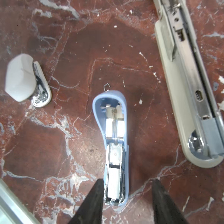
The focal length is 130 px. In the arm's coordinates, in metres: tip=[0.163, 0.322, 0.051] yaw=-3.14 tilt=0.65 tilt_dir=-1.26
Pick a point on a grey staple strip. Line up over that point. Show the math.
Grey staple strip: at (210, 134)
Where the gripper would land: (133, 169)
Gap right in the picture ~ 0.065 m
Gap up in the picture ~ 0.034 m
Picture right, in the arm's axes = (cos(yaw), sin(yaw)) = (cos(-3.14), sin(-3.14)) = (-1.000, -0.002)
Picture up, in the arm's axes = (-sin(yaw), cos(yaw)) = (0.002, -1.000)
Move = gap right * picture right + gap up * picture up = 0.065 * (-1.000, -0.002) + 0.034 * (0.002, -1.000) = (-0.065, -0.034) m
Goal = tip + move = (0.163, 0.322) + (-0.065, -0.034) = (0.098, 0.288) m
Distance to move = sqrt((-0.065)**2 + (-0.034)**2) = 0.073 m
Lined up before the move (within 0.02 m)? 0.073 >= 0.02, so no
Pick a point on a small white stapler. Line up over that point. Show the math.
Small white stapler: at (25, 79)
Where the gripper would land: (133, 169)
Gap right in the picture ~ -0.112 m
Gap up in the picture ~ 0.090 m
Picture right, in the arm's axes = (cos(yaw), sin(yaw)) = (cos(-3.14), sin(-3.14)) = (-1.000, -0.002)
Picture up, in the arm's axes = (-sin(yaw), cos(yaw)) = (0.002, -1.000)
Move = gap right * picture right + gap up * picture up = -0.112 * (-1.000, -0.002) + 0.090 * (0.002, -1.000) = (0.112, -0.090) m
Goal = tip + move = (0.163, 0.322) + (0.112, -0.090) = (0.275, 0.232) m
Distance to move = sqrt(0.112**2 + (-0.090)**2) = 0.144 m
Lined up before the move (within 0.02 m)? 0.144 >= 0.02, so no
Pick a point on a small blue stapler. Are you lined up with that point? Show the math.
Small blue stapler: at (114, 140)
Where the gripper would land: (133, 169)
Gap right in the picture ~ -0.016 m
Gap up in the picture ~ 0.029 m
Picture right, in the arm's axes = (cos(yaw), sin(yaw)) = (cos(-3.14), sin(-3.14)) = (-1.000, -0.002)
Picture up, in the arm's axes = (-sin(yaw), cos(yaw)) = (0.002, -1.000)
Move = gap right * picture right + gap up * picture up = -0.016 * (-1.000, -0.002) + 0.029 * (0.002, -1.000) = (0.016, -0.029) m
Goal = tip + move = (0.163, 0.322) + (0.016, -0.029) = (0.179, 0.293) m
Distance to move = sqrt(0.016**2 + (-0.029)**2) = 0.033 m
Lined up (within 0.02 m)? 0.033 >= 0.02, so no
